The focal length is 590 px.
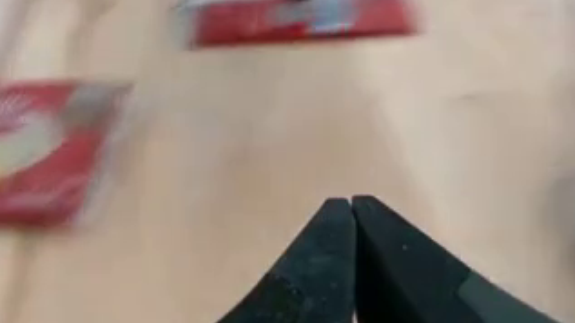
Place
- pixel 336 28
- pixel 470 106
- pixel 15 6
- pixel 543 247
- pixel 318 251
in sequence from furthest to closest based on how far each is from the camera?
1. pixel 15 6
2. pixel 336 28
3. pixel 470 106
4. pixel 543 247
5. pixel 318 251

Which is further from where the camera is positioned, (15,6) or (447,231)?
(15,6)

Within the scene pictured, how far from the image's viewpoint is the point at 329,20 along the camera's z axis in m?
0.40

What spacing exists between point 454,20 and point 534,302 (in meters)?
0.23

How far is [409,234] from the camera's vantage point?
8.8 cm

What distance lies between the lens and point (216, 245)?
0.28 metres

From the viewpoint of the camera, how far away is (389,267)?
0.254ft

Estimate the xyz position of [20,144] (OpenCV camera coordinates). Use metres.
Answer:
(-0.143, -0.010, 0.314)

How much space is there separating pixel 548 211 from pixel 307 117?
138 mm

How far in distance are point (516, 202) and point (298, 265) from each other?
0.786 feet

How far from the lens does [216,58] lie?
1.270 feet

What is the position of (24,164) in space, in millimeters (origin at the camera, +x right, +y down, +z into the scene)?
(-136, 1, 304)

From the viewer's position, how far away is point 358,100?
1.148 feet

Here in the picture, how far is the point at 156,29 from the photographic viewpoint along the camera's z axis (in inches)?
16.41

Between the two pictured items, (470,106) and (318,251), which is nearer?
(318,251)

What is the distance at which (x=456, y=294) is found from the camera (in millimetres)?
69

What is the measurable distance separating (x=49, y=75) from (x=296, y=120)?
17.0cm

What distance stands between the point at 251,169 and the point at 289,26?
13.4cm

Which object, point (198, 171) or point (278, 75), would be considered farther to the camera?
point (278, 75)

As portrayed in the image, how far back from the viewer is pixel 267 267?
26.5 centimetres

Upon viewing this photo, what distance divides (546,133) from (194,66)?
0.22m

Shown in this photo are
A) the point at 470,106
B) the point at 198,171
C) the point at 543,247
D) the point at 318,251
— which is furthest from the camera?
the point at 470,106

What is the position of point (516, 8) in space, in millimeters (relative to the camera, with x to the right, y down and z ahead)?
(169, -114, 424)
